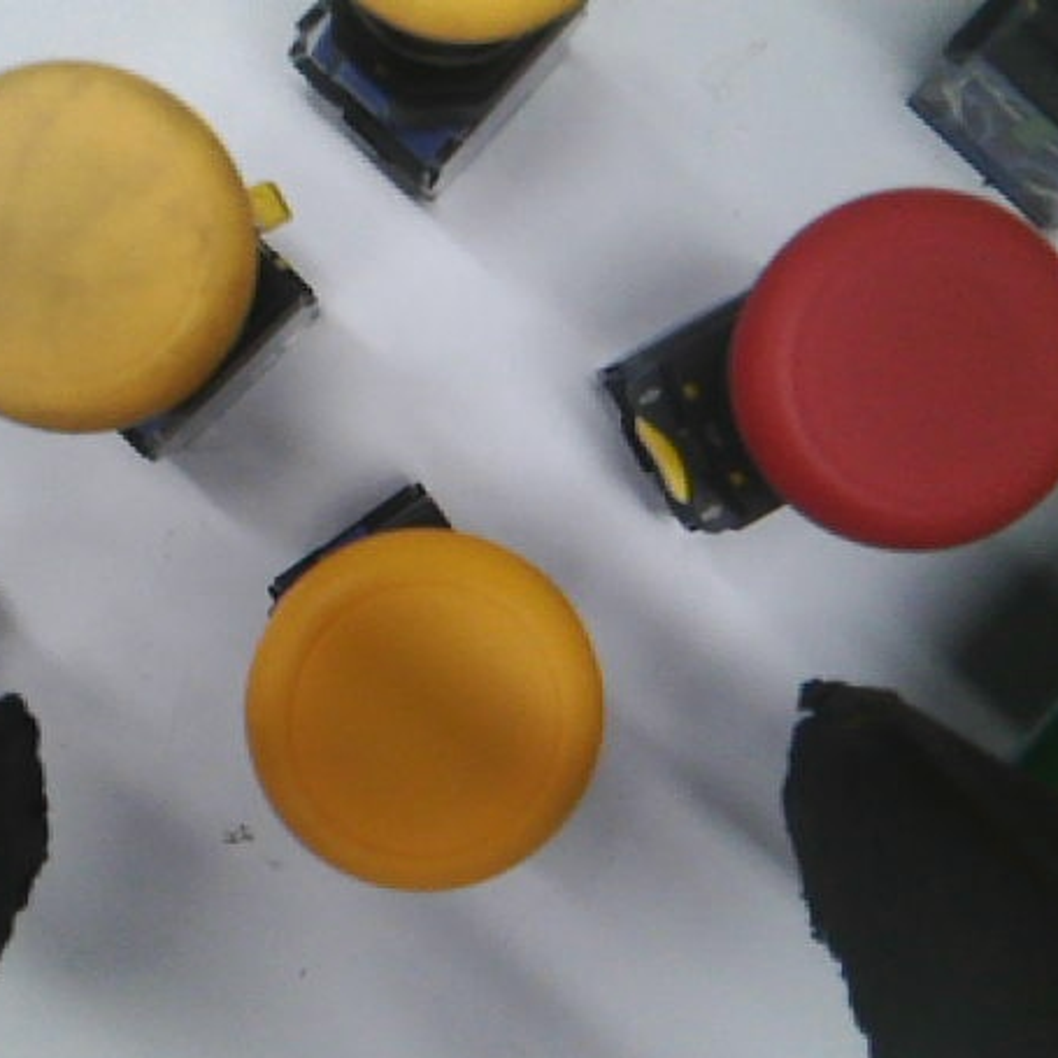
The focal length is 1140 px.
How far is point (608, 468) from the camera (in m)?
0.196
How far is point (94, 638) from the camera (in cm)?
19.4
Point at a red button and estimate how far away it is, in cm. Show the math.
Location: (917, 359)
Edges: (835, 530), (996, 208)
Apparent size = √((996 - 835)² + (530 - 208)²) = 360 px
Actual size ≈ 3.8 cm
Depth = focal length · actual size / apparent size = 1140 · 3.8 / 360 = 12.0 cm
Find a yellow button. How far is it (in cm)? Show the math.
Location: (426, 710)
Edges: (424, 531), (424, 887)
Apparent size = 887 - 531 = 356 px
Actual size ≈ 3.8 cm
Depth = focal length · actual size / apparent size = 1140 · 3.8 / 356 = 12.2 cm
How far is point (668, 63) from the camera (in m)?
0.194
